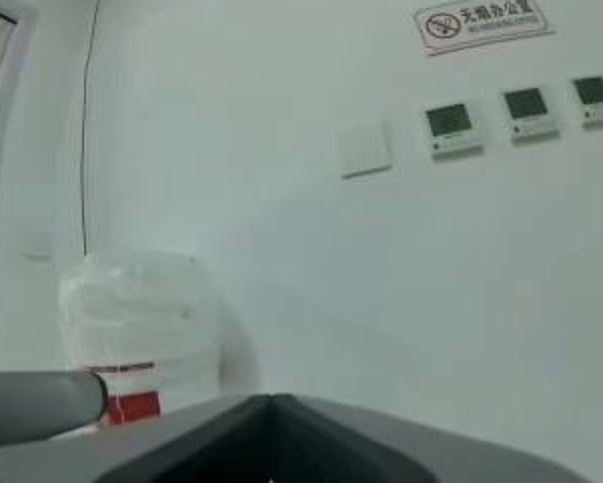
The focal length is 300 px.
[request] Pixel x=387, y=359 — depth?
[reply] 46.3 centimeters
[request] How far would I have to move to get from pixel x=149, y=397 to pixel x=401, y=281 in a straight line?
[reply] 41.7 centimeters
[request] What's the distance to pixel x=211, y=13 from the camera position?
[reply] 69.4 centimeters
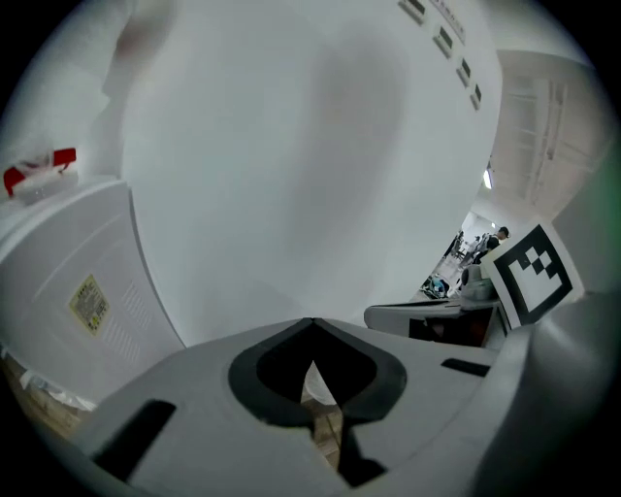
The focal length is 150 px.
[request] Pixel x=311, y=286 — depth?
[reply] 41.9 centimeters
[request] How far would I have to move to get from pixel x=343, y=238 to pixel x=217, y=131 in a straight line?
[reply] 33.6 centimeters
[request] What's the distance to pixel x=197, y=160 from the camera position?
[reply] 17.8 centimeters
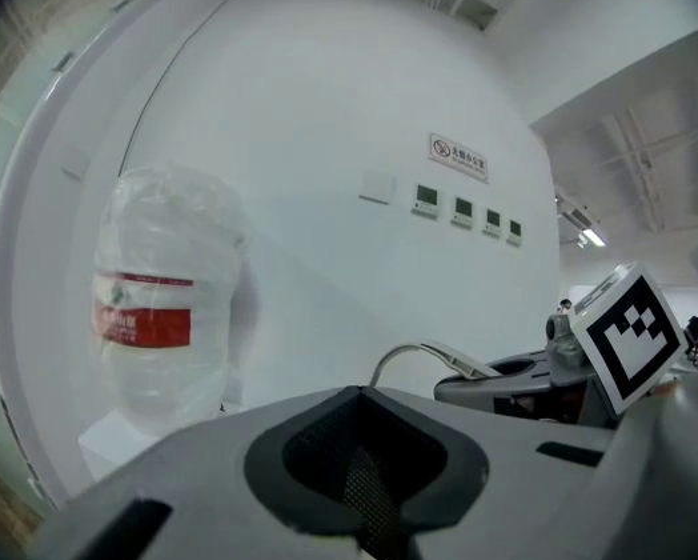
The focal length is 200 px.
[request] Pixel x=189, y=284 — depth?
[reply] 24.4 centimeters
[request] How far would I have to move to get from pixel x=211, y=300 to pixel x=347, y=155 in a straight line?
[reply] 48.4 centimeters
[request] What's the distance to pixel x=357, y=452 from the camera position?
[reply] 9.0 centimeters
